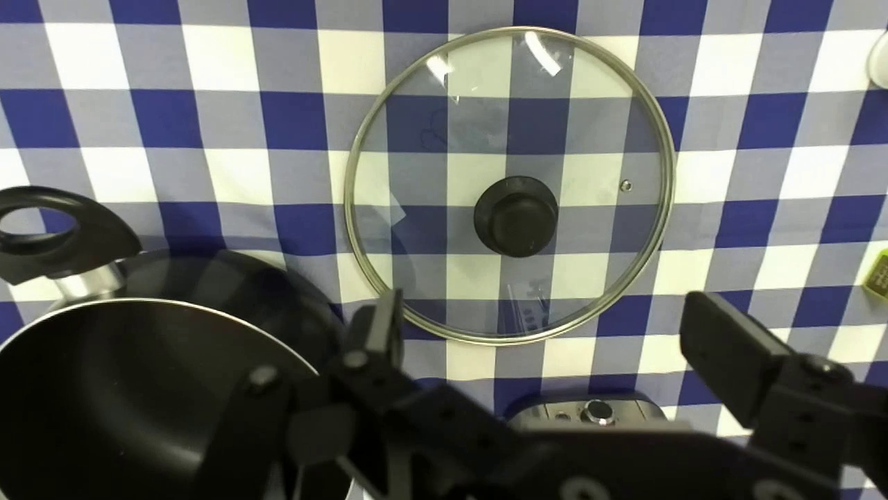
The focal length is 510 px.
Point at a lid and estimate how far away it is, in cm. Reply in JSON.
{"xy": [510, 188], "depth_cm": 34.6}
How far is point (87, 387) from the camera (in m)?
0.396
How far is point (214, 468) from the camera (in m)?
0.085
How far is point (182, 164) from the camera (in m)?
0.365
